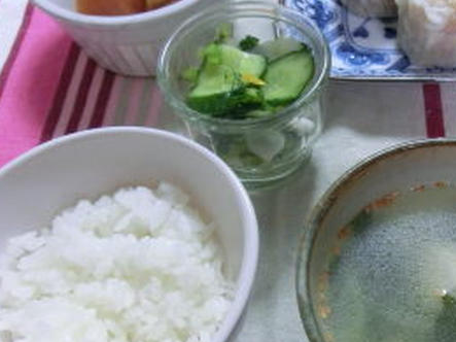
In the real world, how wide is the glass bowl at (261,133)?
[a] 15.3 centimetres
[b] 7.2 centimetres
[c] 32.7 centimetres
b
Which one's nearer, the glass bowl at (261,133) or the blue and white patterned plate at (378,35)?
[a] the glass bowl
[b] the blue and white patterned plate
a
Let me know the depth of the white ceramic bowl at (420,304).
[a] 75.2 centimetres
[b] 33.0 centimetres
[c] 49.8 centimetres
b
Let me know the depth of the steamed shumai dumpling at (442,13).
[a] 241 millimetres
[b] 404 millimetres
b
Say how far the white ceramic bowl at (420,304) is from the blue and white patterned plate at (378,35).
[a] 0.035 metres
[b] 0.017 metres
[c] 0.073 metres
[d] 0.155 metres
d
